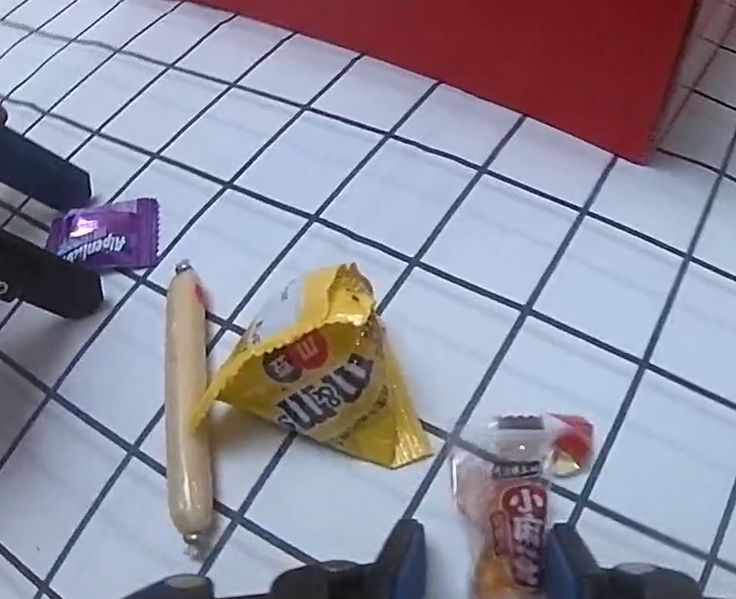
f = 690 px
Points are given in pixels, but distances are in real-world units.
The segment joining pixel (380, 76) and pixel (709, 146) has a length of 131 mm.
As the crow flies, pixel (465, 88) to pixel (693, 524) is 178 mm.
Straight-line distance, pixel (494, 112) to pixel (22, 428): 195 mm.
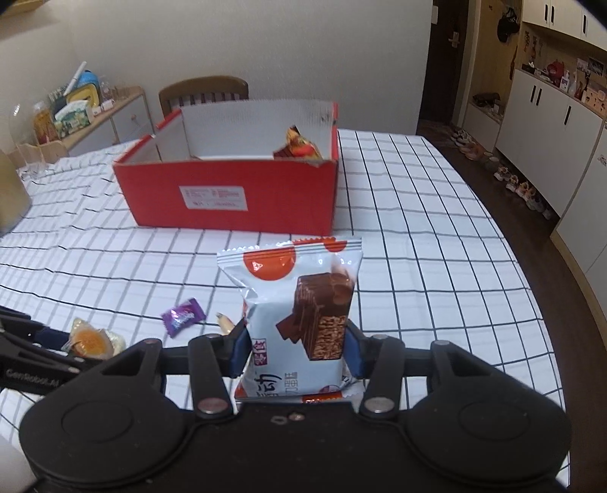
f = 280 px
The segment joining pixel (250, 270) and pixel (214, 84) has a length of 1141 mm.
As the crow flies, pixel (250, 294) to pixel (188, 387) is 156 mm.
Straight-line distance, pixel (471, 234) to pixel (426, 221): 70 mm.
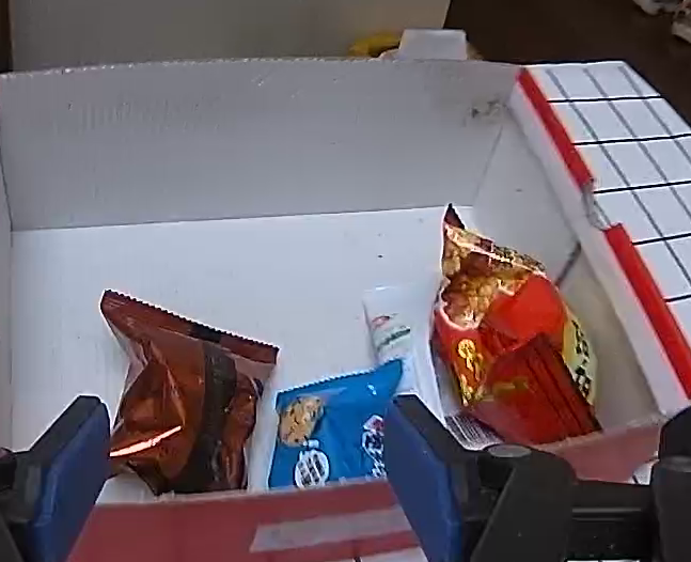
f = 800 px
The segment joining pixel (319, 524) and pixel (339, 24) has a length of 1180 mm.
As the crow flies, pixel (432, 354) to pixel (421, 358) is 5 mm.
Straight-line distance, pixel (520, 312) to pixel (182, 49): 1048 mm.
